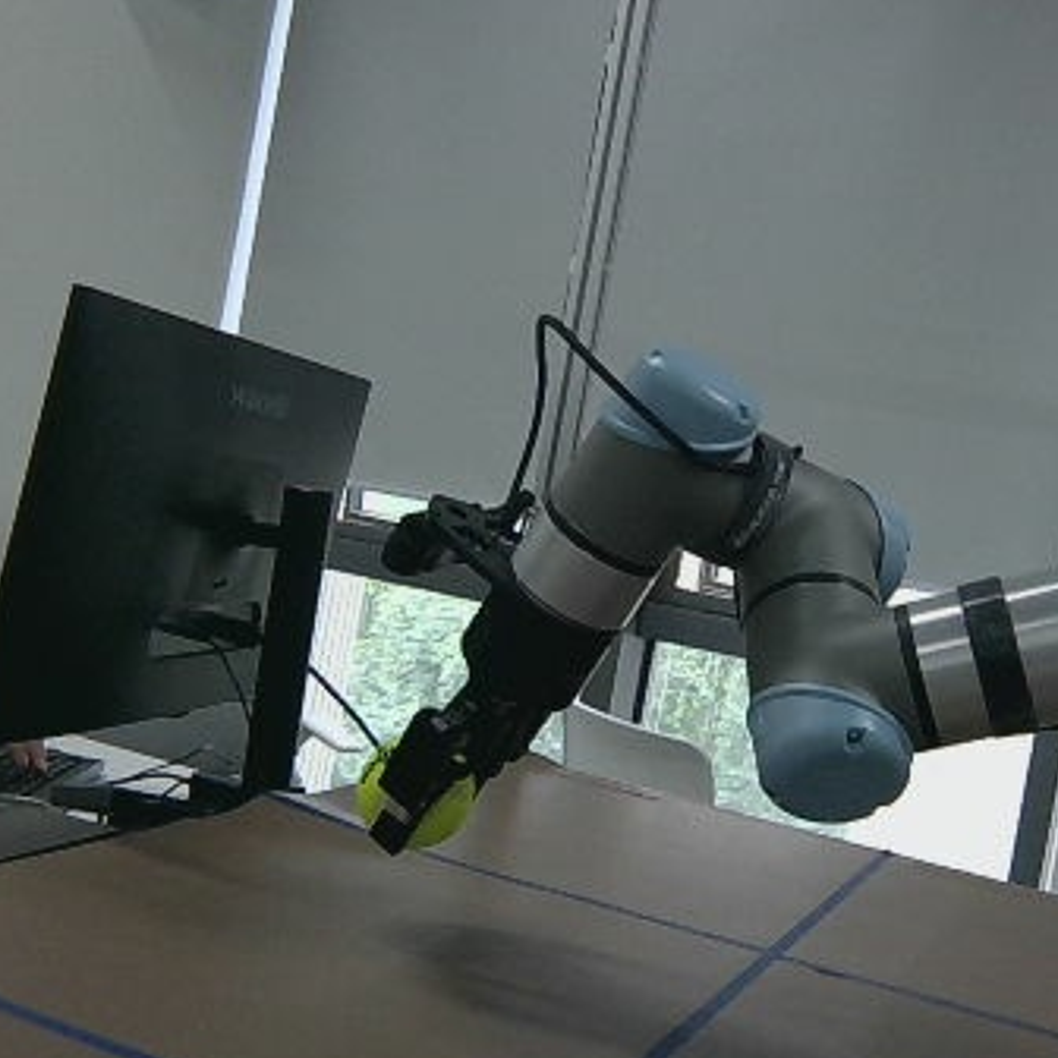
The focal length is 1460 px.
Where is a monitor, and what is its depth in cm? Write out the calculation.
Position in the image: (187, 464)
Edge pixels: (132, 721), (212, 329)
Span in pixels = sqrt((212 - 132)^2 + (721 - 329)^2) = 400 px
Actual span: about 31.1 cm
Depth = focal length * actual span / span in pixels = 1460 * 31.1 / 400 = 113.5 cm
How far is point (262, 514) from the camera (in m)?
1.27
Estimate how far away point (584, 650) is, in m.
0.80
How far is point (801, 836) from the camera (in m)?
1.29
